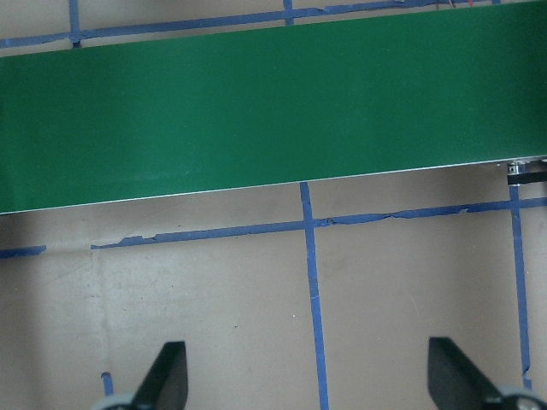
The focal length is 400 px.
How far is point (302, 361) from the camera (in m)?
0.461
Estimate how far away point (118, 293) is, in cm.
45.6
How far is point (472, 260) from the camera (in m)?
0.457
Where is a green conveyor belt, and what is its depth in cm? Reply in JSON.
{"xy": [436, 89], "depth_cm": 38.0}
